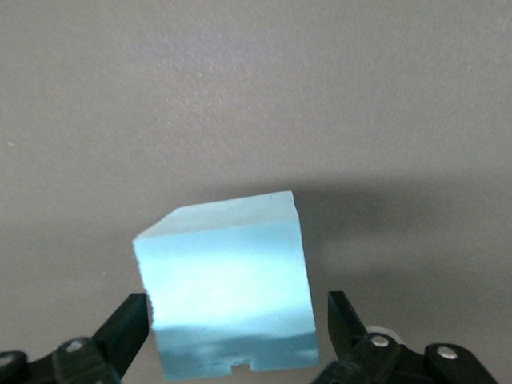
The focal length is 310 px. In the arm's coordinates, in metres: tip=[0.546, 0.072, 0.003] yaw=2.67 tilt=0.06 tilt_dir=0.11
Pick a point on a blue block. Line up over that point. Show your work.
Blue block: at (227, 287)
Where the gripper would land: (239, 312)
Error right in the image ≈ 0.003 m
Error up in the image ≈ 0.036 m
Image right, in the arm's axes = (cos(yaw), sin(yaw)) = (cos(2.67), sin(2.67)) = (-0.891, 0.454)
Image up, in the arm's axes = (-sin(yaw), cos(yaw)) = (-0.454, -0.891)
Move = error right × image right + error up × image up = 0.003 × (-0.891, 0.454) + 0.036 × (-0.454, -0.891) = (-0.019, -0.031) m
New position = tip + move = (0.546, 0.072) + (-0.019, -0.031) = (0.527, 0.041) m
Distance to move = √((-0.019)² + (-0.031)²) = 0.036 m
Lined up before the move (within 0.02 m)? 0.036 ≥ 0.02, so no
